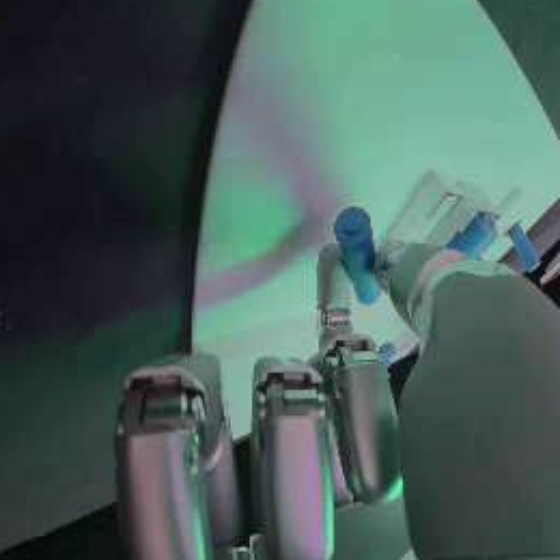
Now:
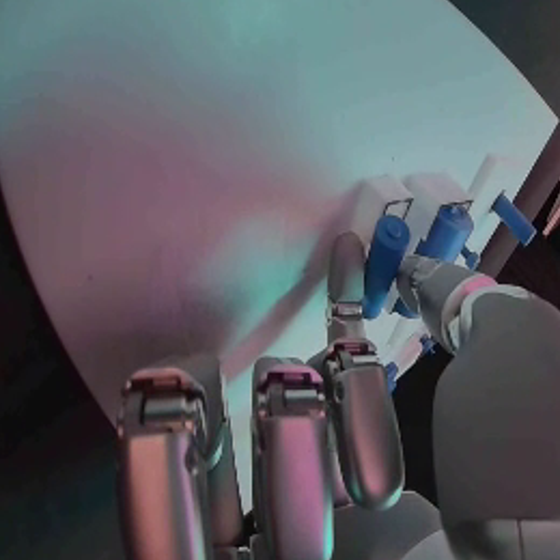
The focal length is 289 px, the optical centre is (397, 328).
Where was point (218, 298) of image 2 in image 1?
[316, 212]
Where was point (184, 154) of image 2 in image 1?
[347, 98]
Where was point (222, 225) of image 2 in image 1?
[344, 158]
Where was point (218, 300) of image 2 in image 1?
[315, 213]
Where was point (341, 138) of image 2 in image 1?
[430, 135]
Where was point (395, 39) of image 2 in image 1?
[482, 82]
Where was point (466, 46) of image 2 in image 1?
[522, 100]
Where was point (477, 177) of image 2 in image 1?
[504, 201]
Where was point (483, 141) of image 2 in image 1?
[515, 173]
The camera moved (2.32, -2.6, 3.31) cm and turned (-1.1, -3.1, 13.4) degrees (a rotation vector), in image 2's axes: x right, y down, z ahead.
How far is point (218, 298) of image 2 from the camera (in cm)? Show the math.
Same point in image 1: (316, 212)
Lens distortion: too large to triangulate
Estimated depth: about 8.7 cm
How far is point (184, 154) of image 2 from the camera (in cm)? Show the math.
Same point in image 1: (347, 98)
Lens distortion: too large to triangulate
Estimated depth: about 5.1 cm
